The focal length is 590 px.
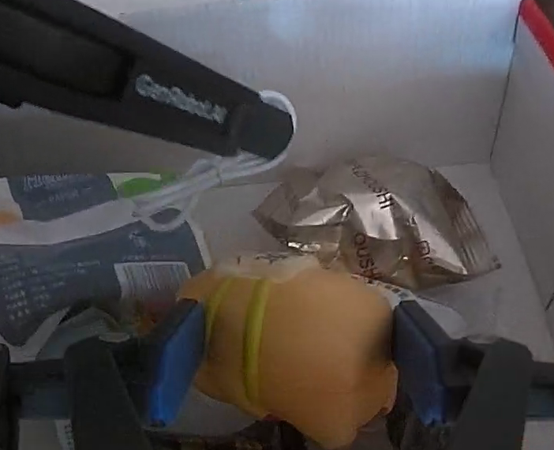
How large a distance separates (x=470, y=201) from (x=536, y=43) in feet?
0.321

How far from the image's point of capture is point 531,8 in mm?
231

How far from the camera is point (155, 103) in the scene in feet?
0.365

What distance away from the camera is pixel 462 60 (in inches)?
10.35

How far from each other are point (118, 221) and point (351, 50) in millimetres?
127

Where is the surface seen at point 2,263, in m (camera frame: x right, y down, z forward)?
(-0.100, 0.015, 0.199)

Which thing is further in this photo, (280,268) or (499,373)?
(280,268)

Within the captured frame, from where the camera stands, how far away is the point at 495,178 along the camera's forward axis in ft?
0.993

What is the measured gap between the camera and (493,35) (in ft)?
0.828

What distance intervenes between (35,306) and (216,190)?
0.140m

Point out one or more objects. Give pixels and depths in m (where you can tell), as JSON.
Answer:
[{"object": "white-and-blue packet", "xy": [69, 245], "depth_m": 0.221}, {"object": "white cable", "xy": [204, 181]}, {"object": "crumpled silver snack bag", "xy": [377, 221], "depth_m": 0.233}]

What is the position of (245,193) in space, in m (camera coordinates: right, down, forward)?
(-0.016, -0.016, 0.311)

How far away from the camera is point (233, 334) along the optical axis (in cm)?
14.0

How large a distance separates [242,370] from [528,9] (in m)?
0.199

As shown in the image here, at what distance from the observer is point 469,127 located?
29.3cm

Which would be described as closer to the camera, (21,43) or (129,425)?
(129,425)

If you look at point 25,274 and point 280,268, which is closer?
point 280,268

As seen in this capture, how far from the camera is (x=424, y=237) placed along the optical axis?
22.8 cm
